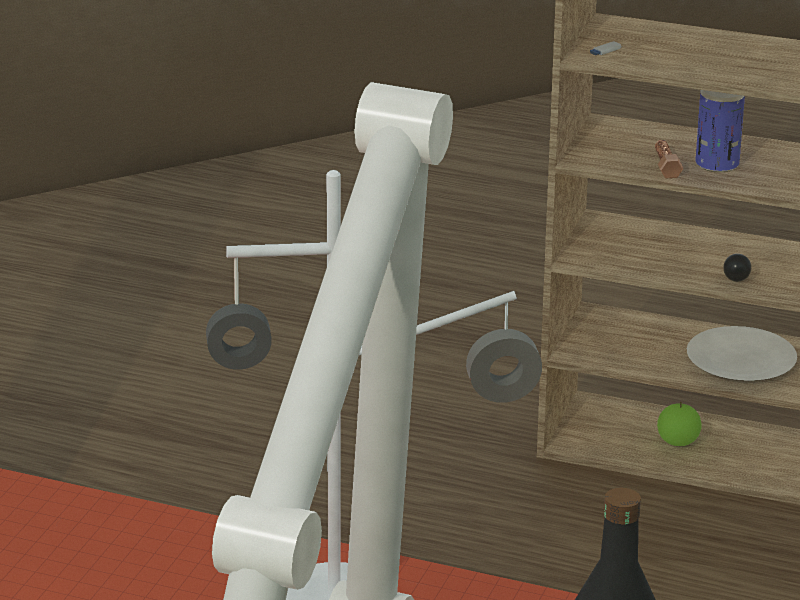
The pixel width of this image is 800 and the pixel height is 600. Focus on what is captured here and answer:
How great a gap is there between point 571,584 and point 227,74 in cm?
159.4

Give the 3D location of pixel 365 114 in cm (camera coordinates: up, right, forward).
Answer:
(14.6, -2.7, 204.8)

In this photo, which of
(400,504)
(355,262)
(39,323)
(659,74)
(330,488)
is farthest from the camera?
(39,323)

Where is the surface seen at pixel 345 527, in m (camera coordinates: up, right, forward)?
(-0.348, -0.083, 3.980)

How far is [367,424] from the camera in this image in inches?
84.13

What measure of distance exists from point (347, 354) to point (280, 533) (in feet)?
0.529

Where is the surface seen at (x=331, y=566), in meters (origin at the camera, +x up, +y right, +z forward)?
(-0.258, -0.066, 2.525)

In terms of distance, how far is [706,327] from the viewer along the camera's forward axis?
4.177 m

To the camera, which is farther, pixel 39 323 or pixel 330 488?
pixel 39 323

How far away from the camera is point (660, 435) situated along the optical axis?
4.168 metres

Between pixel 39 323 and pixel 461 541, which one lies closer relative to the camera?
pixel 461 541

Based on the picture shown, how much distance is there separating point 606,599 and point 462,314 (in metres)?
0.343

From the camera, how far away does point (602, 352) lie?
4.102m

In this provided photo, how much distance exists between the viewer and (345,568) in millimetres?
2587

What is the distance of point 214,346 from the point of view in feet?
7.792

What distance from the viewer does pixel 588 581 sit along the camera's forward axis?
7.273 ft

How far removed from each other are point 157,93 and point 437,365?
940 millimetres

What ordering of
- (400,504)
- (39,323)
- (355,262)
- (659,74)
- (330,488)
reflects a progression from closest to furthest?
(355,262) < (400,504) < (330,488) < (659,74) < (39,323)

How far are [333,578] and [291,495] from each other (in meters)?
0.656

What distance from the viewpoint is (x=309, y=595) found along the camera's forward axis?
2.545 m

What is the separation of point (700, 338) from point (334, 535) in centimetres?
170.5

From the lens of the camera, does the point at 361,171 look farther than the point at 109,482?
No

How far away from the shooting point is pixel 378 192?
201.1 cm
